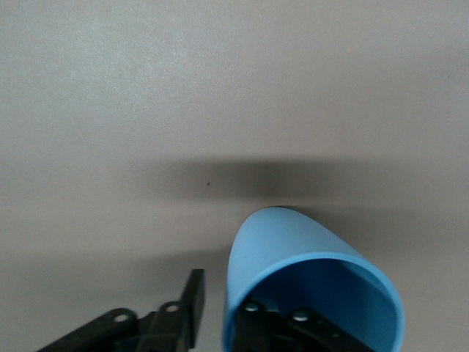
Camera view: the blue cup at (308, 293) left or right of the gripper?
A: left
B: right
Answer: B
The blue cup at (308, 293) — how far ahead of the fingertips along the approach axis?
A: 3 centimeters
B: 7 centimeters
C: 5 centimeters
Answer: A
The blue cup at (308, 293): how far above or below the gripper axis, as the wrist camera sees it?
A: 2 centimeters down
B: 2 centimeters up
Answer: A
